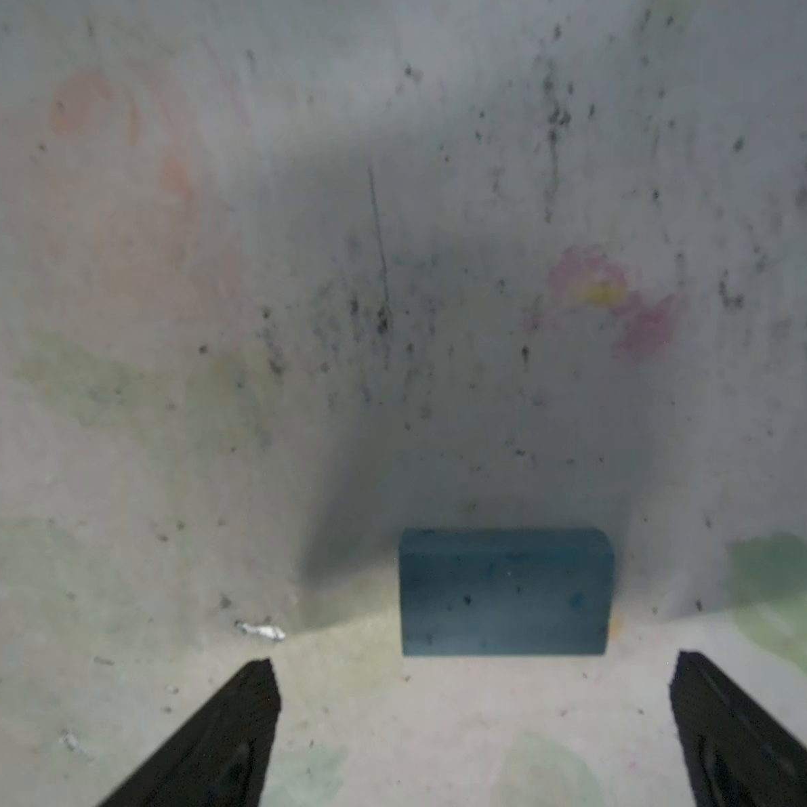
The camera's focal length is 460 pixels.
Check whether the blue eraser seen at (495, 591) measures more than 1.1 centimetres from side to side. True or false?

true

From this vantage point, how far off is the blue eraser seen at (495, 591)? Use cm. Tell me briefly.

The depth of the blue eraser seen at (495, 591) is 9.7 centimetres.

What is the longest measurement of the blue eraser seen at (495, 591)? Use cm. Tell me briefly.

Lengthwise, the blue eraser seen at (495, 591) comes in at around 4.5 centimetres.

